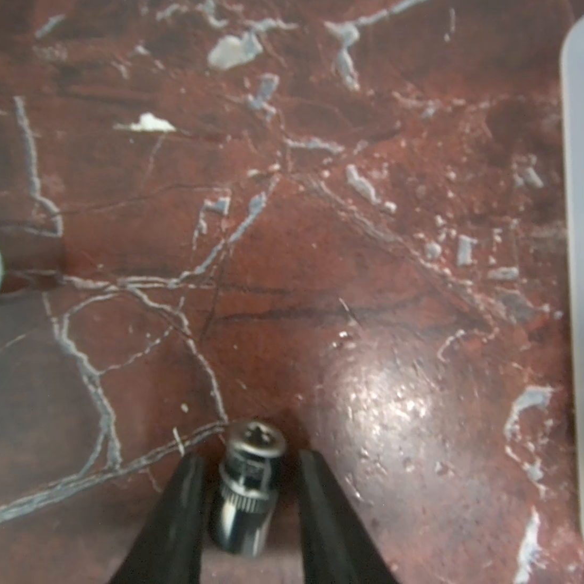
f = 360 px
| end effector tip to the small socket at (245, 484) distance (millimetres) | 5 |
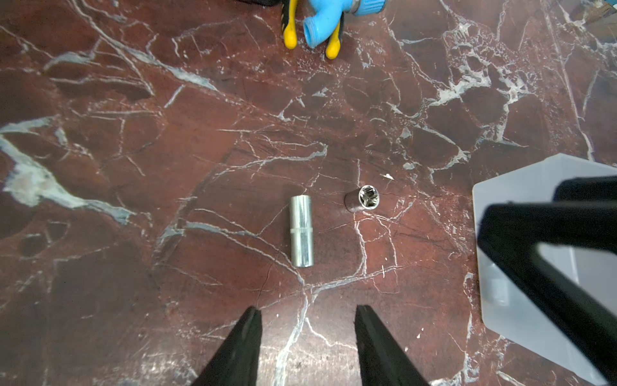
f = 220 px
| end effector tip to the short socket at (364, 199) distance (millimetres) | 93 |
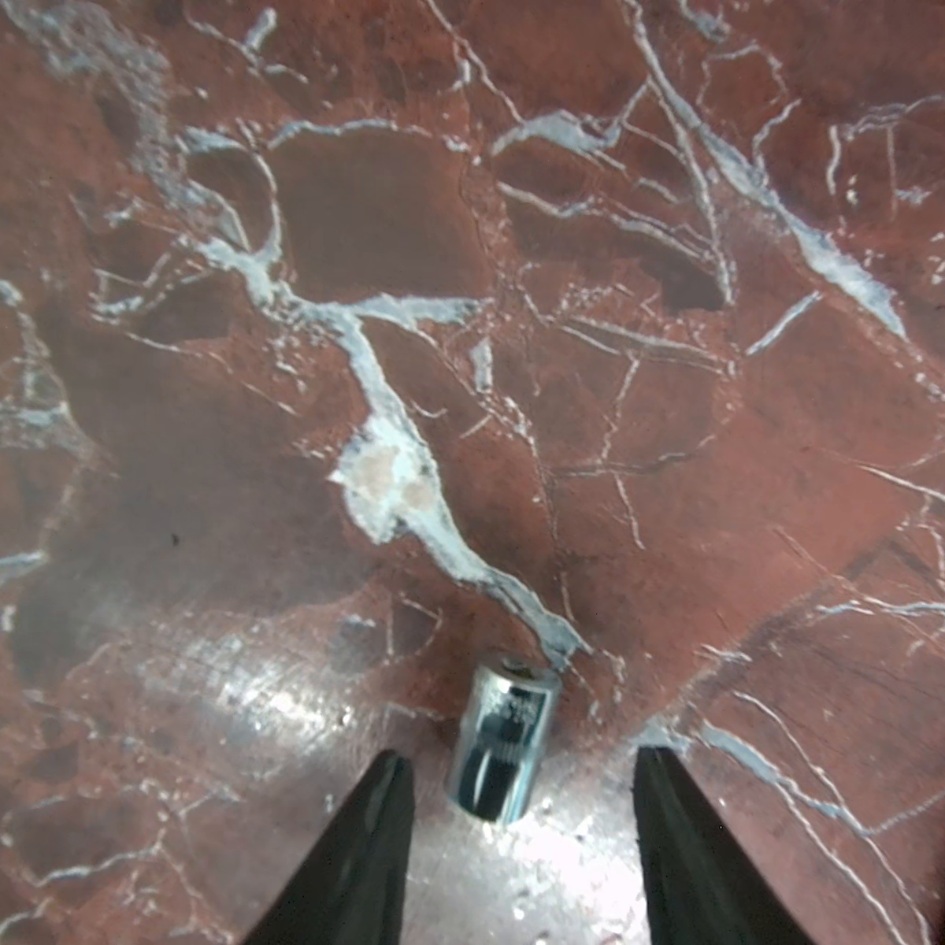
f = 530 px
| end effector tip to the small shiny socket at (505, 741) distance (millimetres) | 8 |
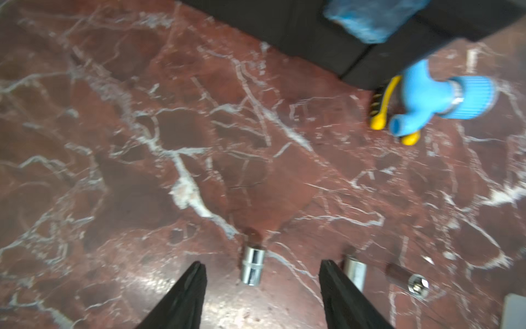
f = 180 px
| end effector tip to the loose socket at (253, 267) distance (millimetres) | 62 |
